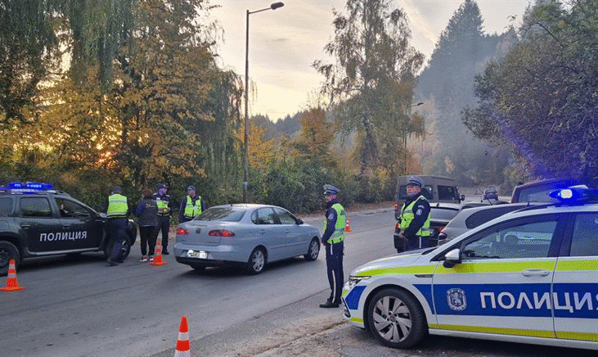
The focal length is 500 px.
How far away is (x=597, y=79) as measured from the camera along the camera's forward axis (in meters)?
11.9

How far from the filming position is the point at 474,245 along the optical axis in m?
5.16

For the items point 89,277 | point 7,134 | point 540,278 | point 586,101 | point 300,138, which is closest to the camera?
point 540,278

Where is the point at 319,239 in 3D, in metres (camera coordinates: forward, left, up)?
(12.20, -0.50, -1.50)

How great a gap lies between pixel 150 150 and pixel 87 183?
2.53 meters

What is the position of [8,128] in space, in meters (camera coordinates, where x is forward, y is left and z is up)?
(14.02, 8.22, 1.42)

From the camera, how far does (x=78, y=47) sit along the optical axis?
436 inches

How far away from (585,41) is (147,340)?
1243 cm

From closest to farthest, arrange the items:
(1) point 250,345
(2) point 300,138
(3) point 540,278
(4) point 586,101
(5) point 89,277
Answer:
(3) point 540,278 < (1) point 250,345 < (5) point 89,277 < (4) point 586,101 < (2) point 300,138

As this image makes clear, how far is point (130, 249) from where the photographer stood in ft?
42.6

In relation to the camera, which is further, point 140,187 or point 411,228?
point 140,187

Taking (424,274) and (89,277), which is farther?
(89,277)

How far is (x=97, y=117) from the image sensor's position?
1708cm

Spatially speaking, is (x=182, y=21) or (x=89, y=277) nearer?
(x=89, y=277)

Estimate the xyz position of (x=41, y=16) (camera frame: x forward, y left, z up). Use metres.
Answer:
(9.94, 5.17, 3.24)

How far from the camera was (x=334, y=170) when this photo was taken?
118ft

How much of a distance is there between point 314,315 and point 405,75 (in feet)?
127

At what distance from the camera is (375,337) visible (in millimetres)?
5500

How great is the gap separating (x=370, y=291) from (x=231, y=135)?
54.8ft

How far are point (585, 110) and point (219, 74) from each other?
45.7 feet

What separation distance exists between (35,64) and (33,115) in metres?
3.83

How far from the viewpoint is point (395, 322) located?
5.34 m

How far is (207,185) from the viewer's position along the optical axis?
71.7ft
